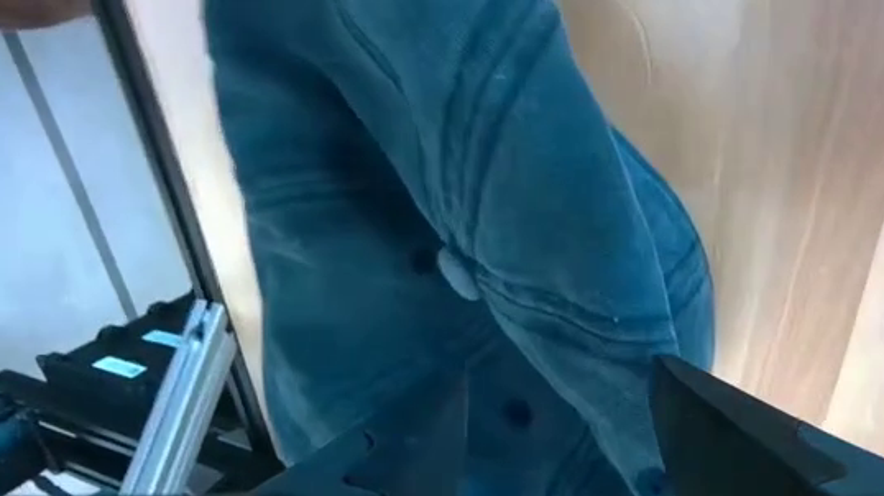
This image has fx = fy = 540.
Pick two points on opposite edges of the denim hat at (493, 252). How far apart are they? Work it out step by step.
Real size ≈ 14.0 cm
Edge pixels: (262, 291), (689, 221)
Size in pixels = √((689 - 262)² + (291 - 221)²) = 433 px
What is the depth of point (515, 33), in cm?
10.3
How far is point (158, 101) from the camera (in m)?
0.23
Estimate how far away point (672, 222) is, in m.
0.14
